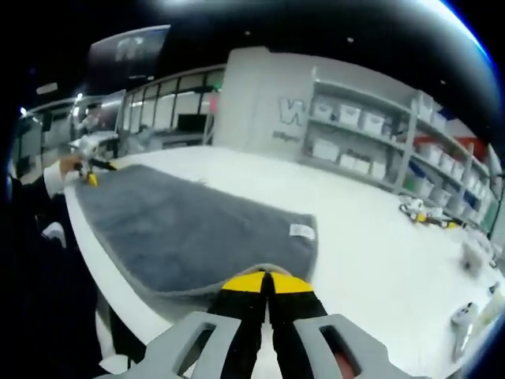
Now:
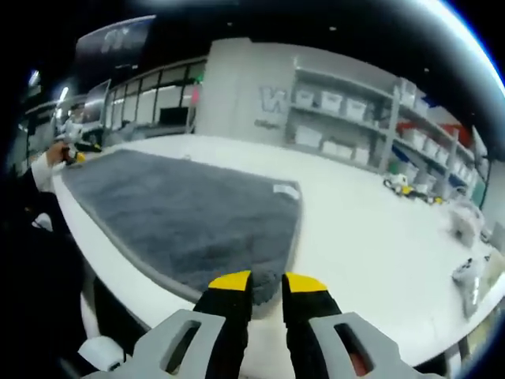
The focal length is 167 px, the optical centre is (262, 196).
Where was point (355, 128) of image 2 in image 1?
[372, 141]
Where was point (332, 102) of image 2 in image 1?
[350, 115]
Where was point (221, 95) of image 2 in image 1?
[239, 104]
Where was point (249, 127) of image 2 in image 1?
[267, 139]
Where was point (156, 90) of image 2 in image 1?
[175, 95]
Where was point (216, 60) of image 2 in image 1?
[234, 69]
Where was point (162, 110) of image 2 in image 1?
[180, 116]
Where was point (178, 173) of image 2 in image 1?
[193, 202]
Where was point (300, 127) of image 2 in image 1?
[318, 140]
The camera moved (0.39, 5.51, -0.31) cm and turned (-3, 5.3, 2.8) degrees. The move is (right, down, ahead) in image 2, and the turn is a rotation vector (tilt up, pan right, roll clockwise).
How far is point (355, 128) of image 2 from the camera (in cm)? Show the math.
Same point in image 1: (372, 141)
Lens distortion: too large to triangulate
Depth ≈ 234.4 cm
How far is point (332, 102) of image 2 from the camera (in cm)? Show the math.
Same point in image 1: (350, 115)
Lens distortion: too large to triangulate
Depth ≈ 177.5 cm
